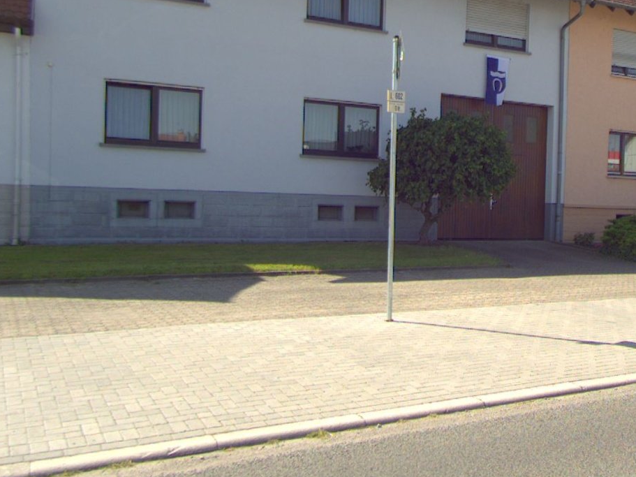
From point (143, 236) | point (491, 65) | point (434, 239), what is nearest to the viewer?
point (143, 236)

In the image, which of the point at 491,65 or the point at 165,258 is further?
the point at 491,65

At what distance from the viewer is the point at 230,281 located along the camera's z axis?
1068 centimetres

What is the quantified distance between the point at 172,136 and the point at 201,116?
817 mm

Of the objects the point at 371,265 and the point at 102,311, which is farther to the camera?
the point at 371,265

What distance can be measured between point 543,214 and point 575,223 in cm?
106

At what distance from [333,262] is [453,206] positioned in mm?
6618

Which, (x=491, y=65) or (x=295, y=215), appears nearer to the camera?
(x=295, y=215)

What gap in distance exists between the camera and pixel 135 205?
50.3 ft

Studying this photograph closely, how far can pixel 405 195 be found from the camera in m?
14.7

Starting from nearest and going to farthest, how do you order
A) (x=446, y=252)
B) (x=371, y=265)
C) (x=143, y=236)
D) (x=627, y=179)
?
(x=371, y=265) < (x=446, y=252) < (x=143, y=236) < (x=627, y=179)

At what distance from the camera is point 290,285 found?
1007 centimetres

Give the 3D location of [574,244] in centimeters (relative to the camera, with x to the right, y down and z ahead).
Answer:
(657, 16, 1690)

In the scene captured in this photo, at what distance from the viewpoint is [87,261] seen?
11.5m

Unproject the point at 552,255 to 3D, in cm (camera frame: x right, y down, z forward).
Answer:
(529, 38, 1497)

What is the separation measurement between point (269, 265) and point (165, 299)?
10.2ft

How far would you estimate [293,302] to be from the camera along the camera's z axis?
8.94m

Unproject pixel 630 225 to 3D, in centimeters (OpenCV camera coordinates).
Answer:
(752, -28, 1572)

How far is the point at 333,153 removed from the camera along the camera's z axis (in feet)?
54.1

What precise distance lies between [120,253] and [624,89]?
48.0ft

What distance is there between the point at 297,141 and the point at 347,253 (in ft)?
12.3

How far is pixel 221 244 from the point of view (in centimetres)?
1437

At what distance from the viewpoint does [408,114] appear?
50.5ft
